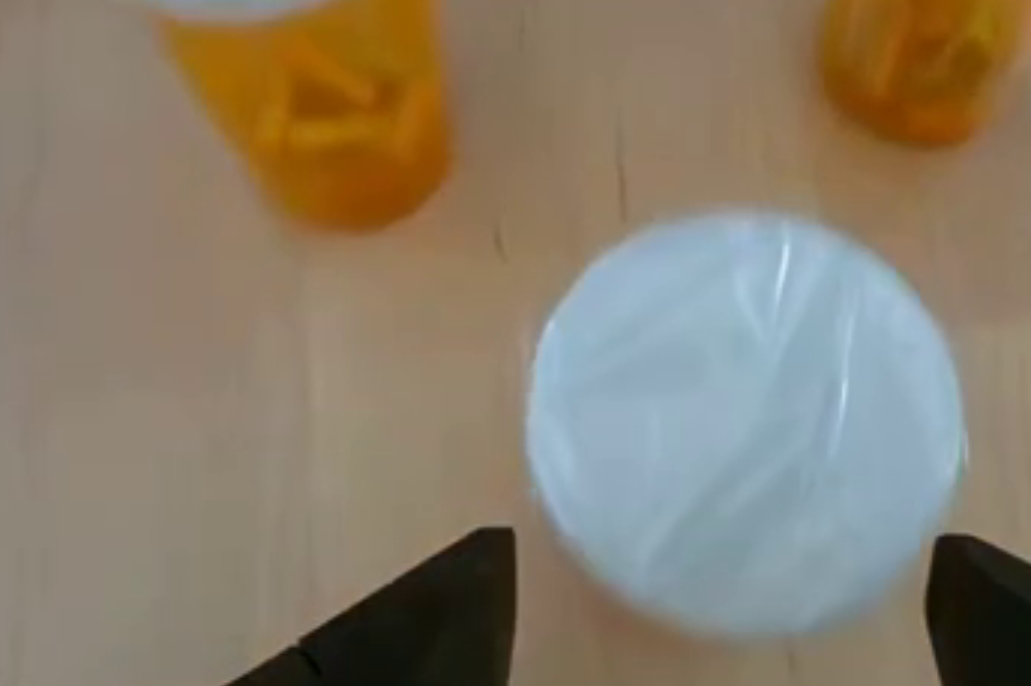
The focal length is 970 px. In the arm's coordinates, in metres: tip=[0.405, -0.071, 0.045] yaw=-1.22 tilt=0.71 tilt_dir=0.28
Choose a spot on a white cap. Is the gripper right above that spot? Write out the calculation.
White cap: pixel (744, 426)
Spot straight below the gripper: (731, 582)
Error right in the picture ≈ 0.000 m
Error up in the picture ≈ 0.014 m
Picture right, in the arm's axes = (cos(yaw), sin(yaw)) = (cos(-1.22), sin(-1.22)) = (0.344, -0.939)
Picture up, in the arm's axes = (-sin(yaw), cos(yaw)) = (0.939, 0.344)
Move = error right × picture right + error up × picture up = 0.000 × (0.344, -0.939) + 0.014 × (0.939, 0.344) = (0.013, 0.005) m
New position = tip + move = (0.405, -0.071) + (0.013, 0.005) = (0.418, -0.066) m
Length of the move = √(0.013² + 0.005²) = 0.014 m
Lined up (within 0.02 m)? 0.014 < 0.02, so yes
